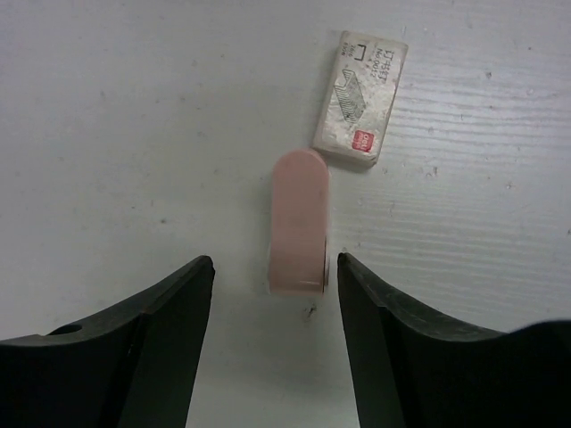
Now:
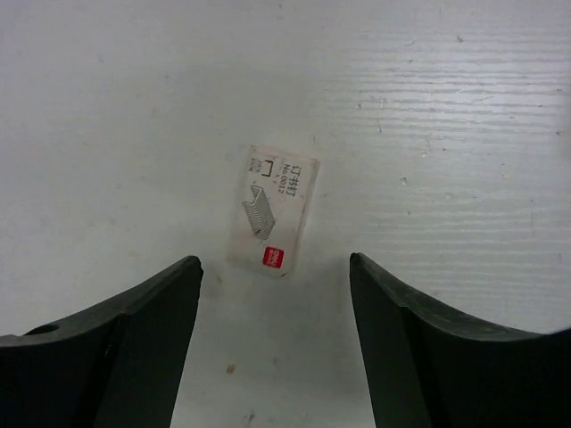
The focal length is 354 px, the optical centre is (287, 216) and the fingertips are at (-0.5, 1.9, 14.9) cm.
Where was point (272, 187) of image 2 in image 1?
[365, 71]
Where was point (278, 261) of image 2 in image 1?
[368, 145]
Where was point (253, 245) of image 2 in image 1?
[343, 129]
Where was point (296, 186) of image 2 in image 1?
[388, 70]
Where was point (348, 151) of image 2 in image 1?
[435, 41]
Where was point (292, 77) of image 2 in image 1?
out of view
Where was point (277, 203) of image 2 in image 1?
[368, 87]
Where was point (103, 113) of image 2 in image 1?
out of view
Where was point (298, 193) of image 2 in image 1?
[390, 77]
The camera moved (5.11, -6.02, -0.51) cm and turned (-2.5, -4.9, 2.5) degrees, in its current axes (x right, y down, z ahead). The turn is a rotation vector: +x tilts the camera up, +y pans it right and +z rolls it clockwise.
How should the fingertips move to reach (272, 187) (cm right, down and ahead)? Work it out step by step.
Same point in image 1: (365, 71)
Lens distortion: small
With the camera's turn undone = (365, 71) rotated by (2.5, 4.9, -2.5) degrees = (392, 45)
Parallax in y = 45 − 187 = -142 px
Pixels from centre = 45 − 216 = -171 px
Depth = (focal length × move down − pixels from centre × move ahead) ÷ parallax = (354 × (-6.02) − (-171) × (-0.51)) ÷ (-142) = (-2131.08 − 87.21) ÷ (-142) = -2218.29 ÷ (-142) = 15.6 cm
Right of the camera = (x − centre x) × depth ÷ focal length = (272 − 287) × 15.6 ÷ 354 = -0.7 cm
Down from the camera = (y − centre y) × depth ÷ focal length = (187 − 216) × 15.6 ÷ 354 = -1.3 cm
From the fingertips = (right, down, depth) − fingertips = (-0.7, -1.3, 15.6) − (-0.5, 1.9, 14.9) = (-0.2, -3.2, 0.7) cm
Between the fingers? no
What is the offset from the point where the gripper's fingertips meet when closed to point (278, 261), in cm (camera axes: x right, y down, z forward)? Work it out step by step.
Same point in image 1: (368, 145)
Lens distortion: small
With the camera's turn undone = (368, 145) rotated by (2.5, 4.9, -2.5) degrees = (398, 123)
Parallax in y = 123 − 261 = -138 px
Pixels from centre = 123 − 216 = -93 px
Depth = (focal length × move down − pixels from centre × move ahead) ÷ parallax = (354 × (-6.02) − (-93) × (-0.51)) ÷ (-138) = (-2131.08 − 47.43) ÷ (-138) = -2178.51 ÷ (-138) = 15.8 cm
Right of the camera = (x − centre x) × depth ÷ focal length = (278 − 287) × 15.8 ÷ 354 = -0.4 cm
Down from the camera = (y − centre y) × depth ÷ focal length = (261 − 216) × 15.8 ÷ 354 = 2.0 cm
From the fingertips = (right, down, depth) − fingertips = (-0.4, 2.0, 15.8) − (-0.5, 1.9, 14.9) = (0.1, 0.1, 0.9) cm
Between the fingers? yes
